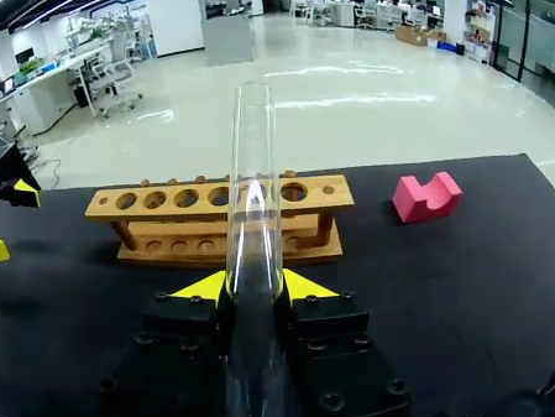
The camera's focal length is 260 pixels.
depth of the surface at <147, 63>:
3.85 m
camera depth of the tube near <252, 167>:
0.12 m
front-most of the surface at <420, 175>, the surface at <432, 151>:
the surface at <420, 175>
deeper object, the surface at <187, 53> vs the surface at <219, 162>:
the surface at <187, 53>
viewer distance to the surface at <462, 129>:
1.99 m
the surface at <200, 31> camera range:
3.81 m
d(the tube near <252, 167>, the surface at <200, 31>):
5.06 m
